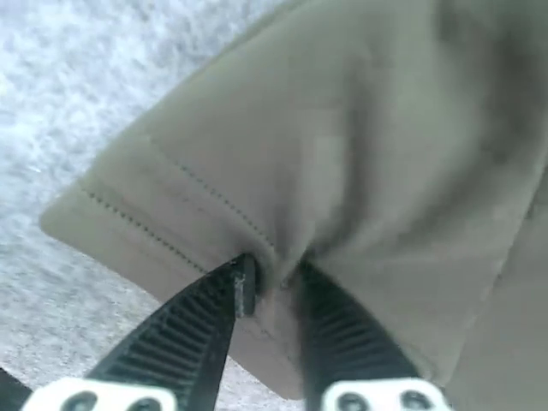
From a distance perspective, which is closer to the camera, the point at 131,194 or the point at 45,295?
the point at 131,194

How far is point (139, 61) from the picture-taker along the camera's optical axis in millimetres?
87

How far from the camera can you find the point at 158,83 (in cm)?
9.0

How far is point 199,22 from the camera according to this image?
8.1 cm

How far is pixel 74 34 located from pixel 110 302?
3.82 inches

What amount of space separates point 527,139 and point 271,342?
0.108m

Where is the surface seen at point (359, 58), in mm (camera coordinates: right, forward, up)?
(17, 86, 33)

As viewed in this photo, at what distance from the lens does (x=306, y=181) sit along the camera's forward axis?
0.107 m

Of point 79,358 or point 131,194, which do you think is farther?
point 79,358

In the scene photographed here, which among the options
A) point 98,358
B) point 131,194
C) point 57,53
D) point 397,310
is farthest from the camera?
point 98,358

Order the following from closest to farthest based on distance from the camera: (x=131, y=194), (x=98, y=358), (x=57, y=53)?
(x=57, y=53) < (x=131, y=194) < (x=98, y=358)

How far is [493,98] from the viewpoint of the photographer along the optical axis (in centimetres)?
9.2

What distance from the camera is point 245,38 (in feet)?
0.271

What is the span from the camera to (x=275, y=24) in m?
0.081

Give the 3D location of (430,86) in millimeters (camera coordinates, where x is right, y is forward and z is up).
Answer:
(34, 90, 28)

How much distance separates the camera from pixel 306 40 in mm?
83

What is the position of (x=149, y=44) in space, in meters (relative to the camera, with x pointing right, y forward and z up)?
(-0.029, 0.084, 0.035)

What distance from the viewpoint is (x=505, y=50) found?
85mm

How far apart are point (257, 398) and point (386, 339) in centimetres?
11.3

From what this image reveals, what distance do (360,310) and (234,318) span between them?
0.039 metres

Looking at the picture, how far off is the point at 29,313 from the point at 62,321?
0.043 ft

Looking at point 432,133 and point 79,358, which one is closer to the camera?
point 432,133
